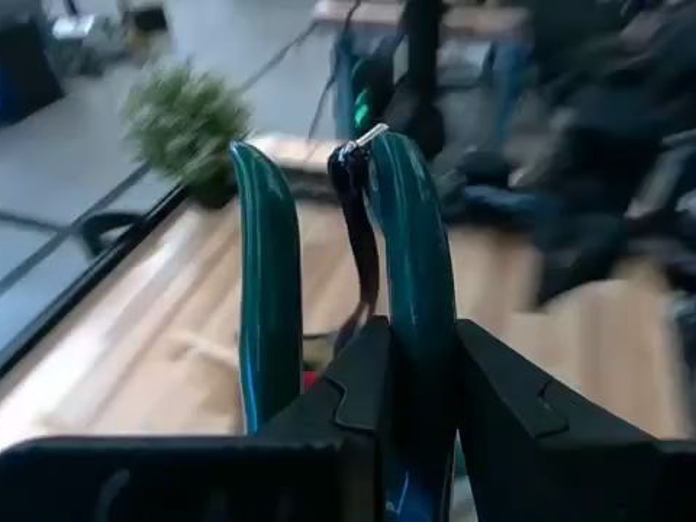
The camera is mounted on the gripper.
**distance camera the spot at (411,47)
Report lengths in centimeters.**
Around 55.5 centimeters

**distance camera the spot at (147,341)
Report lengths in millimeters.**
Around 581 millimeters

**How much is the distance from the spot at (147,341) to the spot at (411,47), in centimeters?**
Around 47.5 centimeters

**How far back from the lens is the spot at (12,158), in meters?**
Around 2.619 meters

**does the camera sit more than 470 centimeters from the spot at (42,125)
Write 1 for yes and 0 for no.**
0

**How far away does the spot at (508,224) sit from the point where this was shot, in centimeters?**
Around 67.0 centimeters

